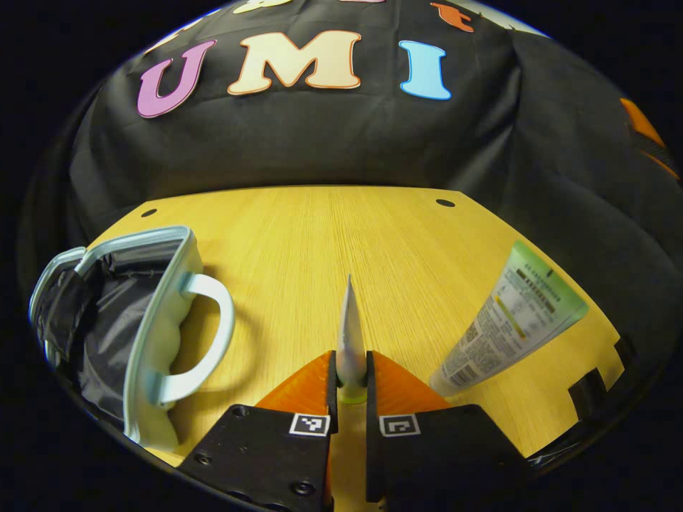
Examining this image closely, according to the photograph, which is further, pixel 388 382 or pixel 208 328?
pixel 208 328

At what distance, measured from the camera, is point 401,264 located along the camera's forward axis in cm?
30.7

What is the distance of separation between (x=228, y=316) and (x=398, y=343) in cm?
15.5

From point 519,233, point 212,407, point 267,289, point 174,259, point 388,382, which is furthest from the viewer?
point 519,233

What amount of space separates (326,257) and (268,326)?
14.0 centimetres

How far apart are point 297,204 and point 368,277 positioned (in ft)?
0.97

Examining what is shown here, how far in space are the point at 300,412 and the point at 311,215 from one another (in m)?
0.41

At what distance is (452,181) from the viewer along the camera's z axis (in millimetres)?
630

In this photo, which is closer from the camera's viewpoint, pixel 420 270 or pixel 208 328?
pixel 208 328

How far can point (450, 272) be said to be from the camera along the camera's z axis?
11.48 inches

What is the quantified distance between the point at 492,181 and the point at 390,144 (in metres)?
0.36

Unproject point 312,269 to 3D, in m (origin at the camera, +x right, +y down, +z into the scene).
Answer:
(-0.038, 0.019, 0.293)

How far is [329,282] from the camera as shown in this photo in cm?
27.1

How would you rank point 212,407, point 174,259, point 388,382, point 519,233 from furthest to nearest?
point 519,233 > point 174,259 > point 212,407 > point 388,382

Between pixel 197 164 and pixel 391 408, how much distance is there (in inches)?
29.19

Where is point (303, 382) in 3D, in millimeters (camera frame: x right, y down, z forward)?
(-20, 71, 95)

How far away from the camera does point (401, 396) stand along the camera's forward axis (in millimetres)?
82

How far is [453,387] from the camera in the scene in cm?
12.5

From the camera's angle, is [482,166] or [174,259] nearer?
[174,259]

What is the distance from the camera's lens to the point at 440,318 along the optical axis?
221 mm

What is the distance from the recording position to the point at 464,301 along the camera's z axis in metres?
0.24

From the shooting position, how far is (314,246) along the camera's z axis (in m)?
0.34

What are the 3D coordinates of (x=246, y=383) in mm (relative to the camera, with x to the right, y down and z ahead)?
(-84, 123, 154)
